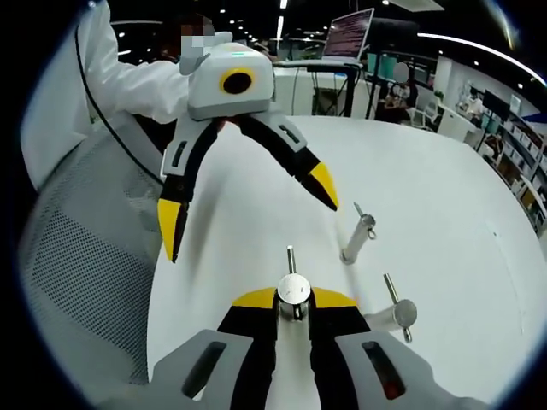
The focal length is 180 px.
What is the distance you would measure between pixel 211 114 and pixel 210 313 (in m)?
0.178

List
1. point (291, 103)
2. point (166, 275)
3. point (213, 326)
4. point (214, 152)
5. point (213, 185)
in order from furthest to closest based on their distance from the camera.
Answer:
point (291, 103), point (214, 152), point (213, 185), point (166, 275), point (213, 326)

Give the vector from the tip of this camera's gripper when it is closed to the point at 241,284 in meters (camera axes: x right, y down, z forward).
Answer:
(-0.045, 0.009, 0.035)

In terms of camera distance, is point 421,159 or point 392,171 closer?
point 392,171

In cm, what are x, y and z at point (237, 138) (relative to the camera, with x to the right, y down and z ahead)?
(-10.5, -15.7, 37.2)

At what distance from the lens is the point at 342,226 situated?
0.678ft

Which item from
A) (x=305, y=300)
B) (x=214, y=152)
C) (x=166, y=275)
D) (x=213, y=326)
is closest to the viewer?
(x=305, y=300)

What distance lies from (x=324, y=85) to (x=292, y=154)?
6.106 ft

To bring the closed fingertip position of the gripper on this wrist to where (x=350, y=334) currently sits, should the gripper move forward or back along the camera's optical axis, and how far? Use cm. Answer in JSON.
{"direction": "back", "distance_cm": 6.8}

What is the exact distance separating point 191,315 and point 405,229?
265 millimetres

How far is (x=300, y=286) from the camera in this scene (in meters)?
0.108

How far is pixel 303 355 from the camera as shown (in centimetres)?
11.4

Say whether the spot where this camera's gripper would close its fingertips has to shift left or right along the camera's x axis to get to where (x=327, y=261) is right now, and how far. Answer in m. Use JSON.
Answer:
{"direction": "right", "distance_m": 0.040}

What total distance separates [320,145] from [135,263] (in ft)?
1.217

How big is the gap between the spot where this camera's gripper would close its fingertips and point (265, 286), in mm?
41

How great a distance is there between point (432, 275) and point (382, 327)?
12.3cm

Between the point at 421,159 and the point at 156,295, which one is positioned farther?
the point at 421,159

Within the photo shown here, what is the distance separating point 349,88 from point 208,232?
30.76 inches

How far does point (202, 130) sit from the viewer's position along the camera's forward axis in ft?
0.451

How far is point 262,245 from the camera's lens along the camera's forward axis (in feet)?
0.625

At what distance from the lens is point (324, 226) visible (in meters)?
0.207

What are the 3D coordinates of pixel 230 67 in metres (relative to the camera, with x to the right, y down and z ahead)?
(-0.039, -0.103, 0.098)

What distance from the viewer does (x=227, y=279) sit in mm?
163

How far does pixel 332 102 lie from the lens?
1.730 m

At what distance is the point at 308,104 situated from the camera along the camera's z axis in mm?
1687

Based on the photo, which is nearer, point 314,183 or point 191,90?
point 191,90

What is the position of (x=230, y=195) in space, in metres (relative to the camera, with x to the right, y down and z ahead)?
(-0.075, -0.020, 0.245)
